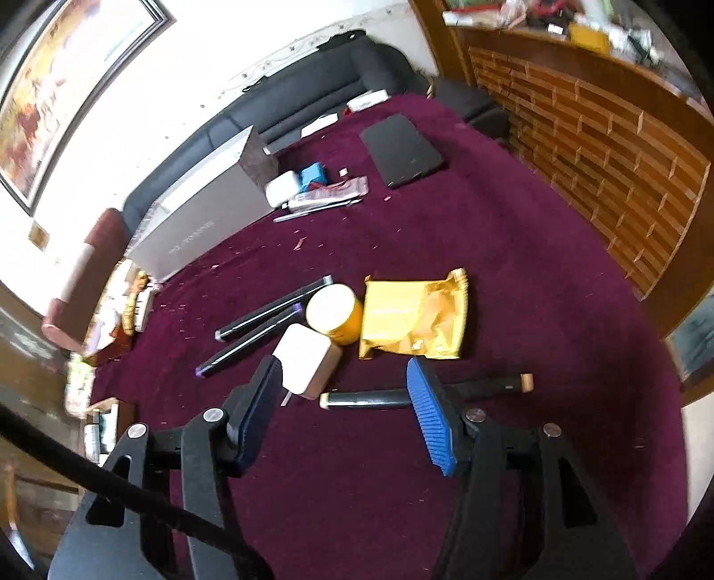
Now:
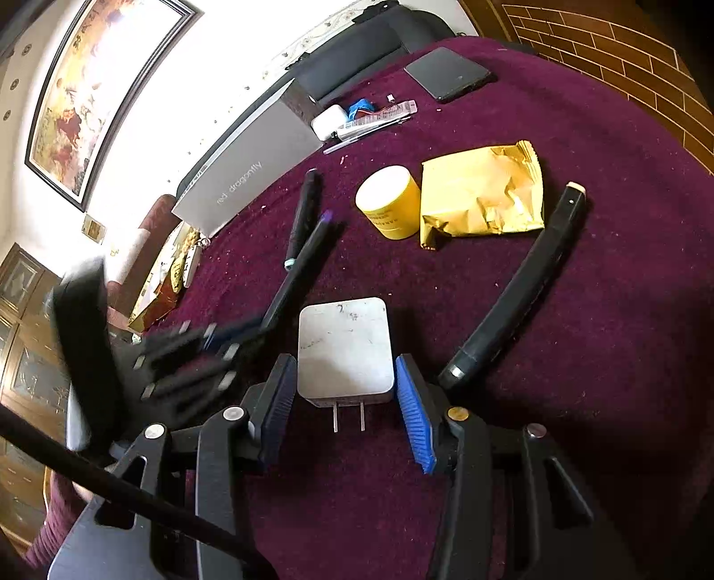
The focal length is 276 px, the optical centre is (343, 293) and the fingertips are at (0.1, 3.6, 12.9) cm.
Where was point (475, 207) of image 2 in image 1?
[406, 339]
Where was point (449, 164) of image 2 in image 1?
[389, 291]
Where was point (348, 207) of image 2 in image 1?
[297, 295]
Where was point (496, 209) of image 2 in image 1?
[422, 340]
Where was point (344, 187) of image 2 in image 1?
[293, 270]
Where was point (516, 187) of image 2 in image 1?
[441, 321]
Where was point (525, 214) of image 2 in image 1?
[444, 345]
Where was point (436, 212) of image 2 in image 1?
[374, 337]
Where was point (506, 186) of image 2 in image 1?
[433, 322]
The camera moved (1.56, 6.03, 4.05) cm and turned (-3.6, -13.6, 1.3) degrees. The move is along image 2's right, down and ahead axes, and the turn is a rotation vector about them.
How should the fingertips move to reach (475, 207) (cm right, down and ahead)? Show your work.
Same point in image 1: (406, 339)
Lens distortion: too large to triangulate
Depth ≈ 12.2 cm
Right of the camera ≈ 6.6 cm
Down from the camera ≈ -4.3 cm
Offset = (right, down, depth) - fingertips = (6.6, -4.3, 12.2) - (0.1, 3.6, 12.9) = (6.5, -7.9, -0.7) cm
Would closing now pinch that exact spot? no
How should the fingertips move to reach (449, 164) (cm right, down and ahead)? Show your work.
Same point in image 1: (389, 291)
Lens distortion: too large to triangulate
Depth ≈ 13.6 cm
Right of the camera ≈ 6.0 cm
Down from the camera ≈ -7.3 cm
Offset = (right, down, depth) - fingertips = (6.0, -7.3, 13.6) - (0.1, 3.6, 12.9) = (5.9, -10.9, 0.7) cm
Would closing now pinch that exact spot? no
